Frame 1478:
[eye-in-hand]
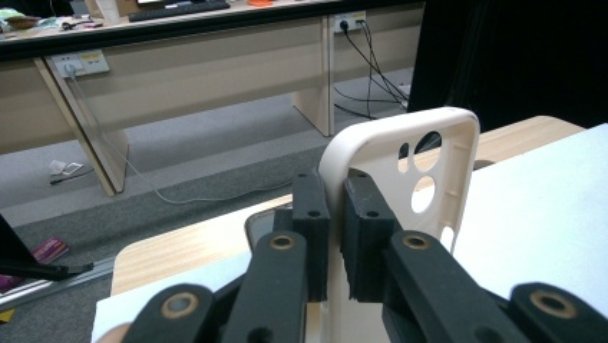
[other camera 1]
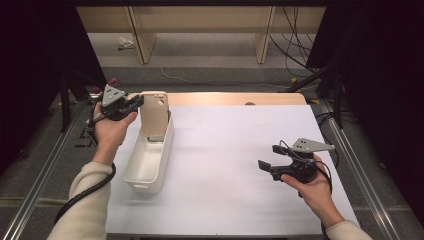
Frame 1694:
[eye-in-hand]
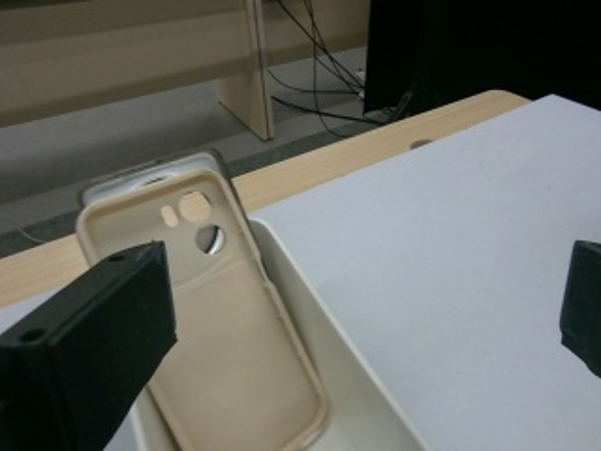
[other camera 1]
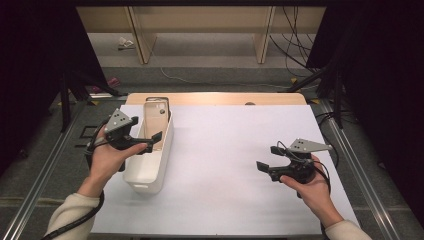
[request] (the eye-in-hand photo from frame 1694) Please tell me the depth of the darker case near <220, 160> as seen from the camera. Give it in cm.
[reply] 24.3 centimeters
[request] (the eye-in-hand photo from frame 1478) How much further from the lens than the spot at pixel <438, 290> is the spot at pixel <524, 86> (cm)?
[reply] 113.6 centimeters
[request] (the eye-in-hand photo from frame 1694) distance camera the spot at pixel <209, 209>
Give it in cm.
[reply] 24.2 centimeters
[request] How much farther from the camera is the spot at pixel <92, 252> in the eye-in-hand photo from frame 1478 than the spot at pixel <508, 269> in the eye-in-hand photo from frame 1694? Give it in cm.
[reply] 96.1 centimeters
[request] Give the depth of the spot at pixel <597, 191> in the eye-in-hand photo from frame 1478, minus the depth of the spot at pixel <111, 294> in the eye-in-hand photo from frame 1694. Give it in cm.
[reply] 32.7 centimeters
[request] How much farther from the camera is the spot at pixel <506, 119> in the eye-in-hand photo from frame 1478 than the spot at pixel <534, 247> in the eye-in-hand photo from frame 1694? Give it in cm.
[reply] 94.0 centimeters
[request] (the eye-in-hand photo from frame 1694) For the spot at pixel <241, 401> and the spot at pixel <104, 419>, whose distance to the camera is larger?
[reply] the spot at pixel <241, 401>
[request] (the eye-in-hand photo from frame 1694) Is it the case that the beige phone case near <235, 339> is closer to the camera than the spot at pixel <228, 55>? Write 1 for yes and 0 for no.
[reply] 1
